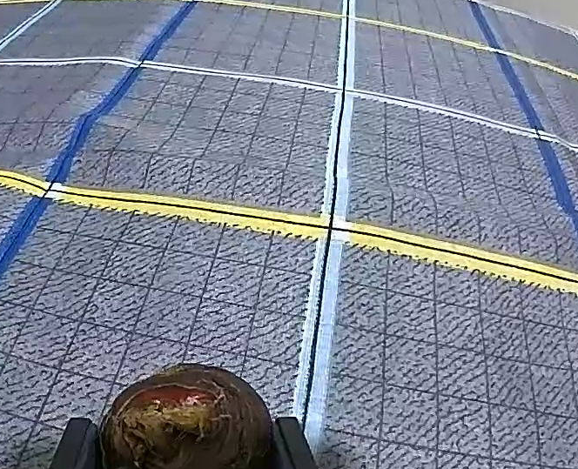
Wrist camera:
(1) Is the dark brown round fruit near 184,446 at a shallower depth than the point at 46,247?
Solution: Yes.
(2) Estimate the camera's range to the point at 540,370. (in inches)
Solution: 5.9
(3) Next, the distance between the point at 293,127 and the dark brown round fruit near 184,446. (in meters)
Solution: 0.159
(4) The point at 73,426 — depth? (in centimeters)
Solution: 9.9
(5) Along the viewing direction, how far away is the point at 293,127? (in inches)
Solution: 8.9
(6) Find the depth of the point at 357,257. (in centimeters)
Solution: 17.5
